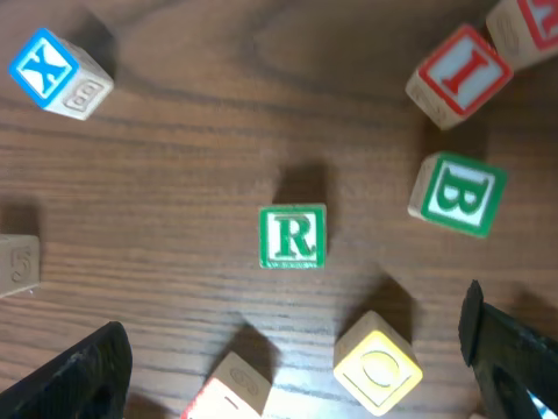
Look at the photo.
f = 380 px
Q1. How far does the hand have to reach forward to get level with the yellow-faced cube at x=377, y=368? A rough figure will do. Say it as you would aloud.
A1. five centimetres

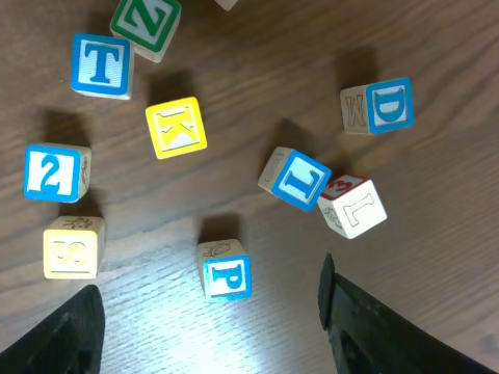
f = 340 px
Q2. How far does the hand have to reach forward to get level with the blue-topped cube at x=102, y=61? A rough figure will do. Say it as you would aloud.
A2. twelve centimetres

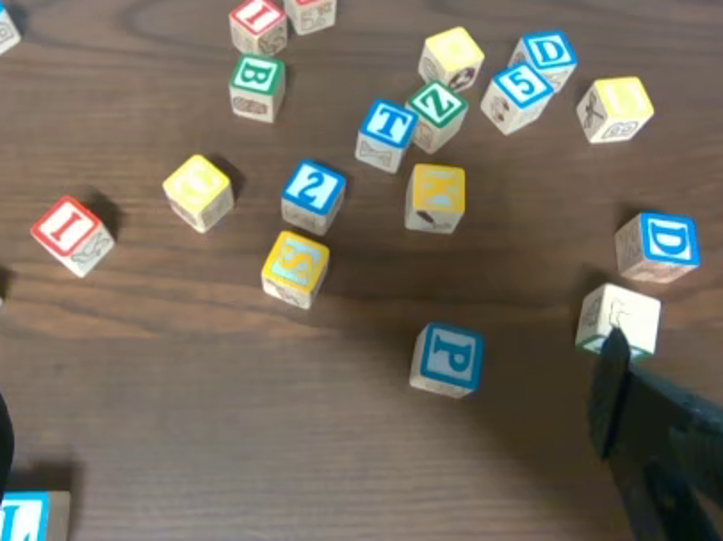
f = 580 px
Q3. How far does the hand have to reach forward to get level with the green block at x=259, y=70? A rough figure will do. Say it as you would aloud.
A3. thirty-one centimetres

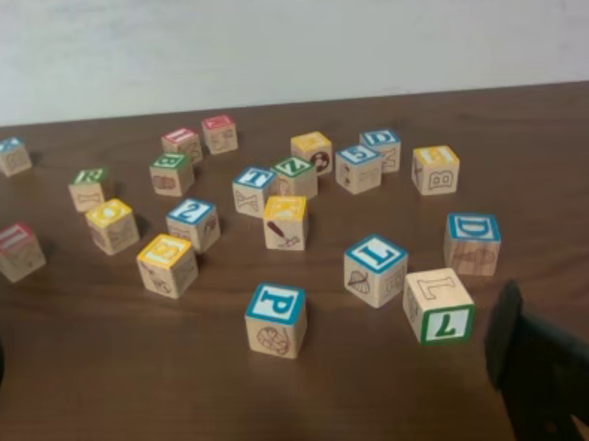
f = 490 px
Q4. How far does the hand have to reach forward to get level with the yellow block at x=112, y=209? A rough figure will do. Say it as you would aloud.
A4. twenty-eight centimetres

